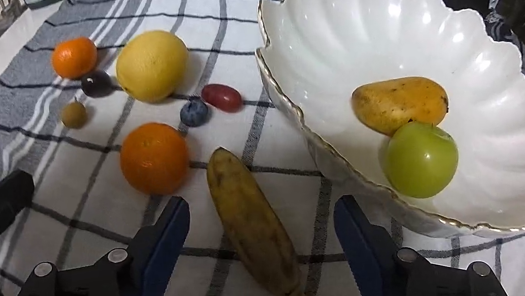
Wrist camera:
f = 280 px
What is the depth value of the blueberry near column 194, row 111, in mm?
197 mm.

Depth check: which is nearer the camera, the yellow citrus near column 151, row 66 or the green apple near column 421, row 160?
It looks like the green apple is nearer.

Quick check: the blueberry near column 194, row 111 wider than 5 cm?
no

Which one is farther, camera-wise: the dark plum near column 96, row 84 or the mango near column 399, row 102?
Farther: the dark plum

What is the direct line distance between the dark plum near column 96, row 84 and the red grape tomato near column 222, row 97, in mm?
I'd say 114 mm.

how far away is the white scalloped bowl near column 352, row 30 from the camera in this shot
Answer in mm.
It's roughly 266 mm from the lens.

